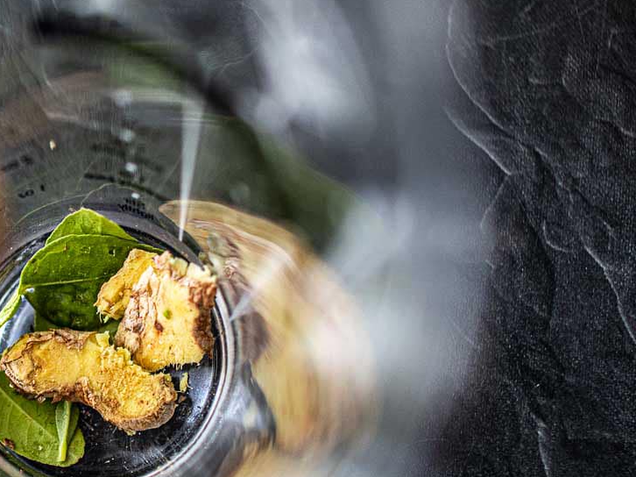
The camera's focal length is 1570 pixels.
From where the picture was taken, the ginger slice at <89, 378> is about 31.2 cm away.
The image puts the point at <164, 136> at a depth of 32.6 cm.
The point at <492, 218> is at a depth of 30.4 cm.
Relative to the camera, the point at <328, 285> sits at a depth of 29.7 cm.
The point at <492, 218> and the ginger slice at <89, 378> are 8.5 cm apart.
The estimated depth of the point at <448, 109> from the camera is 30.8 cm.
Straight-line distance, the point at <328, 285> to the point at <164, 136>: 5.2 cm.
